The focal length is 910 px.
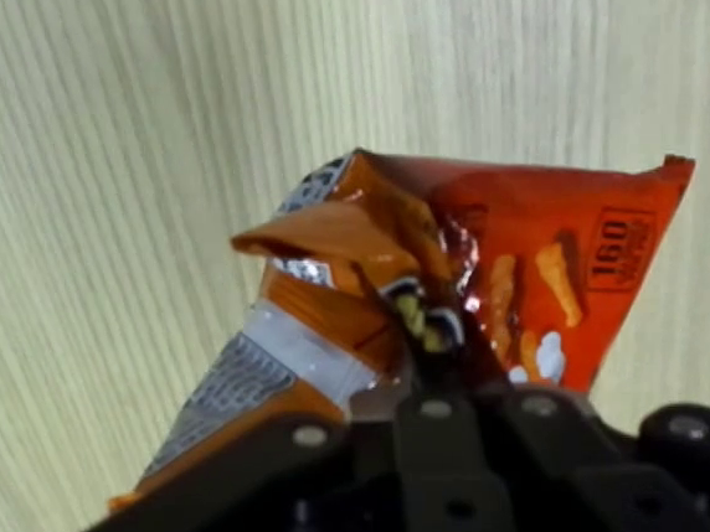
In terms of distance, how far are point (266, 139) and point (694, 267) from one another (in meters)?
0.182

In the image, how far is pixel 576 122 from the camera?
12.88 inches

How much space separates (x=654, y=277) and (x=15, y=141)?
24.8 centimetres

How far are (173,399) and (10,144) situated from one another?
0.408ft

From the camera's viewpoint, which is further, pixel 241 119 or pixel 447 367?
pixel 241 119

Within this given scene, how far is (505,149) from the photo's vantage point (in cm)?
32.7

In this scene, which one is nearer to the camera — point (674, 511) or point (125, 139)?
point (674, 511)

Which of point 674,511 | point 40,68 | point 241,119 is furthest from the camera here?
point 241,119

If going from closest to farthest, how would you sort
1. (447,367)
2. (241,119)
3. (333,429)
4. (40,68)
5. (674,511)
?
(674,511) → (333,429) → (447,367) → (40,68) → (241,119)

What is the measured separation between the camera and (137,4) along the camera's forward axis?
0.275m

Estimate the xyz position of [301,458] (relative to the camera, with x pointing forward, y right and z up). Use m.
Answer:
(0.114, -0.007, -0.024)

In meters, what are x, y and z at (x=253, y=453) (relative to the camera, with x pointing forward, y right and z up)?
(0.114, -0.013, -0.024)

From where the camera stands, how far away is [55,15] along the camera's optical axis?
27.2cm

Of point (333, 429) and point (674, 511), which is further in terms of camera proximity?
point (333, 429)

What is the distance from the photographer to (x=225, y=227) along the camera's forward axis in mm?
323

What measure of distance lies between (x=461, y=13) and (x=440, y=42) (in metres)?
0.011

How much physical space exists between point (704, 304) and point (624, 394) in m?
0.052

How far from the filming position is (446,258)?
156 millimetres

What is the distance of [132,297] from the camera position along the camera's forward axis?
0.331 m

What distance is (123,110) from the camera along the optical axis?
29.2cm

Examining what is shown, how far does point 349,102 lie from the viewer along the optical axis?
30.6cm

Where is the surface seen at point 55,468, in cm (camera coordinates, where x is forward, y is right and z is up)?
(36.9, -12.6, -8.5)

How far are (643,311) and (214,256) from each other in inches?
6.97
